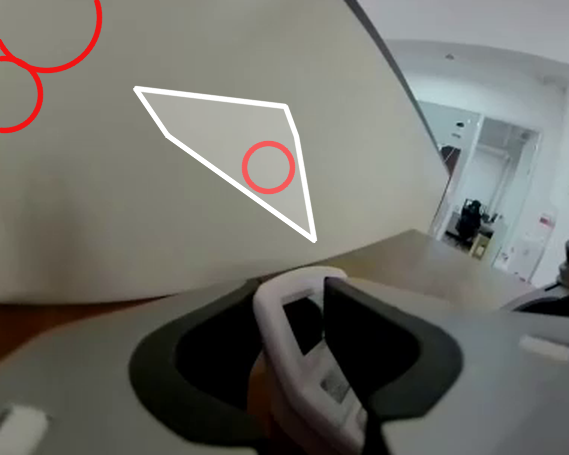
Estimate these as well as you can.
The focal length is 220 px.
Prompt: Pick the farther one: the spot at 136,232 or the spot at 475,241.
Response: spot at 475,241

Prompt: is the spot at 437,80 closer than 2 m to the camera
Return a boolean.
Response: False

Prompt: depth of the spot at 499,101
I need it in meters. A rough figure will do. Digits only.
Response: 2.1

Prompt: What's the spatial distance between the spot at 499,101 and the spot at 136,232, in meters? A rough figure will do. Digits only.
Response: 4.2

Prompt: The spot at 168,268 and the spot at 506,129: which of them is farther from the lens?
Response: spot at 506,129

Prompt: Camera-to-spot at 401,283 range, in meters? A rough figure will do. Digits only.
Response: 0.3

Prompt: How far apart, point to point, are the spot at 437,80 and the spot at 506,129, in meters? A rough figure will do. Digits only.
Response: 1.5

